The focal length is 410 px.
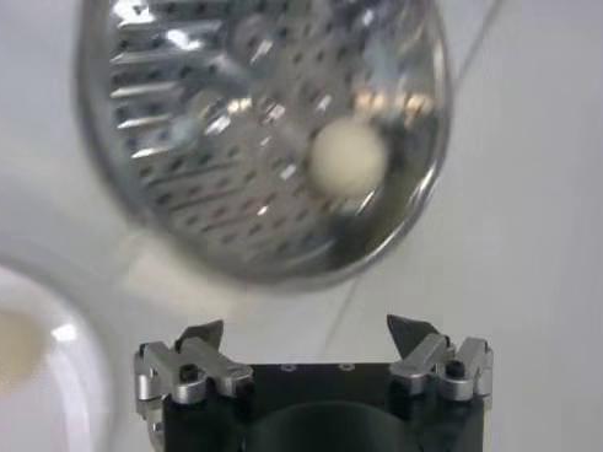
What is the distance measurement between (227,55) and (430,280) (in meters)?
0.477

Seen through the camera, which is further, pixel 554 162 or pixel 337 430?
pixel 554 162

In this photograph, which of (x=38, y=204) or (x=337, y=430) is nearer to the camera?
(x=337, y=430)

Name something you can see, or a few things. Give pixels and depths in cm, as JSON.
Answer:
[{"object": "steamer", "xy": [251, 135], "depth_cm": 34.5}]

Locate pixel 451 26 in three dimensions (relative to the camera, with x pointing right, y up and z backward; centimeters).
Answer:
(23.5, 31.3, -64.5)

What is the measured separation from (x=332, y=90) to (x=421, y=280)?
1.240ft

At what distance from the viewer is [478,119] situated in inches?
26.63

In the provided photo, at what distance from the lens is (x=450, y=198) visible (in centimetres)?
66.4

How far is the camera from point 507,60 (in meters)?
0.694

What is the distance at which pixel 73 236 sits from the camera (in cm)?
41.0

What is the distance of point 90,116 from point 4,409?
0.317 meters

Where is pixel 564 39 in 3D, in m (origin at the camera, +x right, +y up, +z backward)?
(0.488, 0.345, -0.766)

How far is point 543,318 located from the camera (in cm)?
79.4

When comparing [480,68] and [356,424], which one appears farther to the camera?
[480,68]

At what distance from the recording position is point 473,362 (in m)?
0.157

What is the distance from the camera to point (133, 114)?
29.5cm

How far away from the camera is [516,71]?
0.712m

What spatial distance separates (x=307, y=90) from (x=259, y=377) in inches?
11.04
